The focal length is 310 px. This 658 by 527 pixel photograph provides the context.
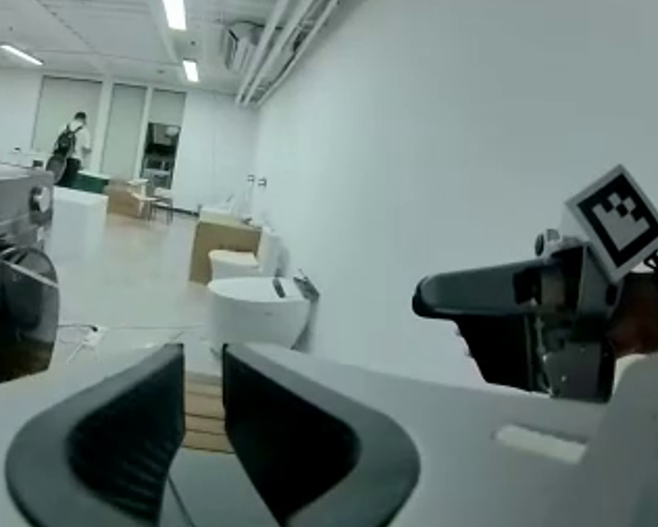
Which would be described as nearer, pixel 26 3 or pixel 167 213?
pixel 26 3

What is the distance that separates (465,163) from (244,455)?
1209 millimetres

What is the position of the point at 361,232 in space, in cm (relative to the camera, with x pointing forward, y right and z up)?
(173.0, 17.1, 16.0)

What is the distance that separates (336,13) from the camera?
7.114 feet

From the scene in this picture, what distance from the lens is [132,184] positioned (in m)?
4.074

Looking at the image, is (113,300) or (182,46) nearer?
(113,300)

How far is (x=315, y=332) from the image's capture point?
2.026 m

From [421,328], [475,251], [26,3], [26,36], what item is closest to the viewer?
[475,251]

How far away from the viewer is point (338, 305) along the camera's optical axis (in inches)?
72.12

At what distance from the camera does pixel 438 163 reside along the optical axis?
124.6 centimetres

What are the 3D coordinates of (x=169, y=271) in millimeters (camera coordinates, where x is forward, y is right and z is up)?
(2948, -1582, -135)

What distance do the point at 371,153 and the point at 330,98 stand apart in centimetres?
87.0

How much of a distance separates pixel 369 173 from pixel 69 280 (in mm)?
2476

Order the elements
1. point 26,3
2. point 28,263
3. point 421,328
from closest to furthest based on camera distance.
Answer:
point 28,263 < point 421,328 < point 26,3

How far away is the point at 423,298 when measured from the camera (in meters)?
0.244

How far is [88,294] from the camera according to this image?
6.562 ft

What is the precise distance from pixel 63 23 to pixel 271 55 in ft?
9.619

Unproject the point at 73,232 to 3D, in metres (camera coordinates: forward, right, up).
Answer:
(2.402, -2.458, 0.213)

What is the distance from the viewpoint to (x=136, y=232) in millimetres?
3786

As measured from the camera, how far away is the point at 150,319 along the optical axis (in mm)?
2042

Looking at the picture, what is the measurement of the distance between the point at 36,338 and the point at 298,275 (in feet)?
6.315

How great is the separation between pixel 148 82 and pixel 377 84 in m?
4.080
